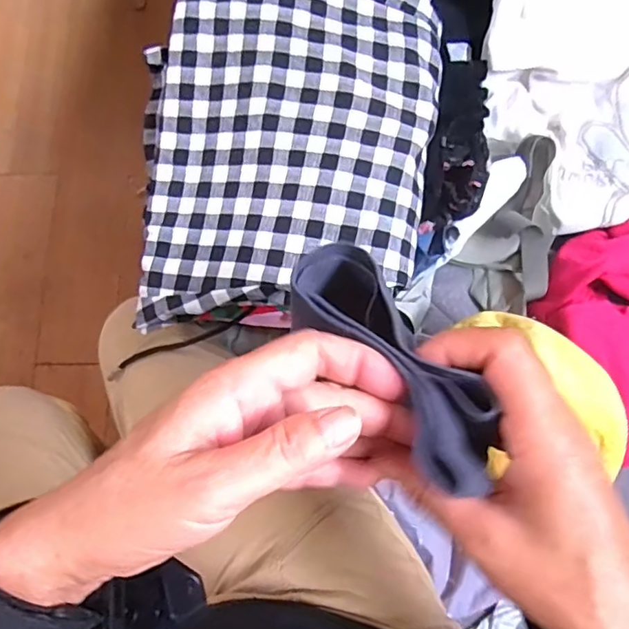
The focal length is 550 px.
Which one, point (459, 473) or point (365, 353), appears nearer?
point (459, 473)

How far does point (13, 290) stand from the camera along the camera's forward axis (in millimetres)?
1144

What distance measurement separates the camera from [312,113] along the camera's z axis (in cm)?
41.9

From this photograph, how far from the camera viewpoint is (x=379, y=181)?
40.9 cm

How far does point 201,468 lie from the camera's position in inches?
7.71

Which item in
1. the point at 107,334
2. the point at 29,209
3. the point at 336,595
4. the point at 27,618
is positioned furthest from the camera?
the point at 29,209

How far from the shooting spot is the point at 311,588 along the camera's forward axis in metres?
0.388

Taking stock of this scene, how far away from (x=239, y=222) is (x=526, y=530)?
0.974 ft

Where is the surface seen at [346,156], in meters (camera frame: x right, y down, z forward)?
(0.024, -0.114, 0.409)

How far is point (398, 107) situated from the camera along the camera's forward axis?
0.428 meters

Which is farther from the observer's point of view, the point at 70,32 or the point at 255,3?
the point at 70,32

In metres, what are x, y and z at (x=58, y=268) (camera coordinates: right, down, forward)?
(-0.564, -0.099, 1.241)

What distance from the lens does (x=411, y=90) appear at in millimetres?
438

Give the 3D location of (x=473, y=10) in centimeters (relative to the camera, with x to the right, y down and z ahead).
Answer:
(16.6, -31.4, 58.9)

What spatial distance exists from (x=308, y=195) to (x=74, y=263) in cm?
102.9

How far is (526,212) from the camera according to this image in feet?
1.831

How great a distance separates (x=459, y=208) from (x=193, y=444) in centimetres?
37.6

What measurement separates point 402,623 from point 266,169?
0.350 meters

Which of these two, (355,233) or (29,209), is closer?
(355,233)

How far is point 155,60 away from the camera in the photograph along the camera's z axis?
465 mm

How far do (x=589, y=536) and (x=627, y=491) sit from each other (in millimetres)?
387

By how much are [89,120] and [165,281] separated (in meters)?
1.037

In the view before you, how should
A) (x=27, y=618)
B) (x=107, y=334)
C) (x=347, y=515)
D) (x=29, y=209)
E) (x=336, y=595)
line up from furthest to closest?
(x=29, y=209) > (x=107, y=334) > (x=347, y=515) > (x=336, y=595) > (x=27, y=618)
